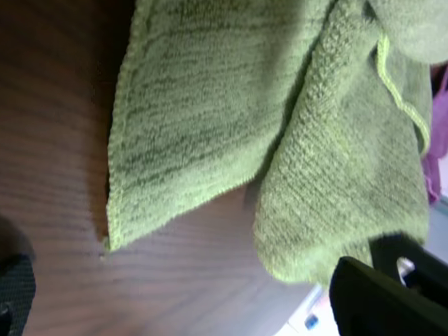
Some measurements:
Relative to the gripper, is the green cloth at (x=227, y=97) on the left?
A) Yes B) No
B) No
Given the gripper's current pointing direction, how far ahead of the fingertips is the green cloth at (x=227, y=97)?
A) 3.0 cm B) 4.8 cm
B) 4.8 cm
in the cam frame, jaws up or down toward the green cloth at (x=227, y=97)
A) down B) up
B) up
